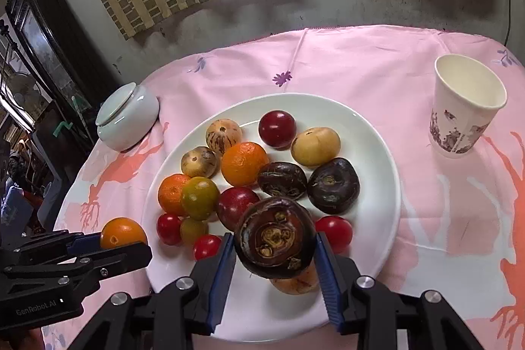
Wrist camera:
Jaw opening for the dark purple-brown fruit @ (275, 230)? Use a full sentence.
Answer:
A grasp on the dark purple-brown fruit @ (275, 230) requires a jaw opening of about 4.0 cm.
